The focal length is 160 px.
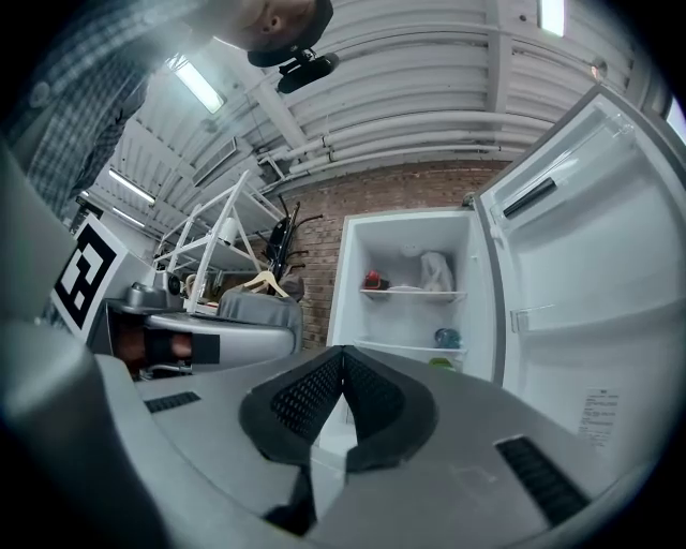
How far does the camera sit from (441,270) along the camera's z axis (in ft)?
2.080

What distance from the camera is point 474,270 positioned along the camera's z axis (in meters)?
0.439

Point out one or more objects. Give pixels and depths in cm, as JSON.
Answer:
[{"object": "white bag", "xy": [435, 270], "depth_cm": 64.7}]

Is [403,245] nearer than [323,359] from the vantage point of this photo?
No

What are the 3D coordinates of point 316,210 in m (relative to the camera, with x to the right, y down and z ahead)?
(-0.262, -0.579, 1.483)

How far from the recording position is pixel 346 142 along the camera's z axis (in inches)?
48.62

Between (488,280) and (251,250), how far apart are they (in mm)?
1266

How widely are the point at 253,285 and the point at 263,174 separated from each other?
1569 millimetres

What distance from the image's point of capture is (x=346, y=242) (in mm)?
577

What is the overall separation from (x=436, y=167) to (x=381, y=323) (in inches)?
54.38

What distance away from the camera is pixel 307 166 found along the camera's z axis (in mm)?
1417

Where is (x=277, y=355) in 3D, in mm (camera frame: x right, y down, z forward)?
(-53, 66, 114)

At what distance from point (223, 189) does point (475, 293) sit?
2.833 m

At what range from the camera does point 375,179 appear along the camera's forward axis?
4.459 ft

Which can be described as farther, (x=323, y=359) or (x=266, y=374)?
(x=323, y=359)

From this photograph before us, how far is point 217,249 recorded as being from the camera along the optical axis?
39.05 inches

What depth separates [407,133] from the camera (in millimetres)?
1086

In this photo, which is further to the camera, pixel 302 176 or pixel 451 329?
pixel 302 176
